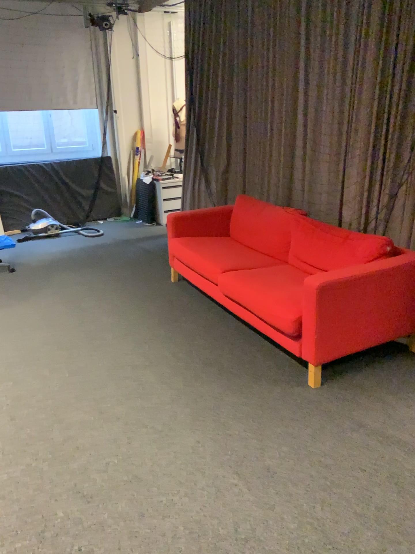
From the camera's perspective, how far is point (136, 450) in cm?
215

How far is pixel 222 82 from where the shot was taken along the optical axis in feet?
15.6

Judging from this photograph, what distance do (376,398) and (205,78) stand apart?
383 cm

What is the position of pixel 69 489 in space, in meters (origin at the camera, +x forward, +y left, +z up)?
(1.93, 0.58, -0.91)

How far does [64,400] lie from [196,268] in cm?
151

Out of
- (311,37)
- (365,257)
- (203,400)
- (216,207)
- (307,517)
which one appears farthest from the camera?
(216,207)

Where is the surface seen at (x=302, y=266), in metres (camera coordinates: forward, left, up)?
(3.22, -0.67, 0.03)

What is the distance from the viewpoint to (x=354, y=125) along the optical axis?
10.8 feet

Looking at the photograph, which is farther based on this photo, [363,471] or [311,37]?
[311,37]

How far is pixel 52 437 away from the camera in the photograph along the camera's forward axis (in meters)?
2.24

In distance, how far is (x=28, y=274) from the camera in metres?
4.53

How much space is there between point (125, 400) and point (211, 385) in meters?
0.49

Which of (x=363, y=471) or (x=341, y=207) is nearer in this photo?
(x=363, y=471)

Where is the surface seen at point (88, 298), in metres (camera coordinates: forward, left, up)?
(3.91, 1.00, -0.24)

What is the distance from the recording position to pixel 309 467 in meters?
2.01

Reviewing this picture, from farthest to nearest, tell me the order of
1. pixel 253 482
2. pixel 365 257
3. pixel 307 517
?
pixel 365 257
pixel 253 482
pixel 307 517

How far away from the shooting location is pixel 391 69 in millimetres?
2955

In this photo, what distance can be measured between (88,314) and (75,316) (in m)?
0.10

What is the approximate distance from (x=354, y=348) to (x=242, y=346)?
0.74 meters

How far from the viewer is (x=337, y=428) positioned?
2.24 metres

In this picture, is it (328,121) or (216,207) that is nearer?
(328,121)

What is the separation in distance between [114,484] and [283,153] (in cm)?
315

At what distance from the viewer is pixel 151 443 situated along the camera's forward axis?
2184 mm
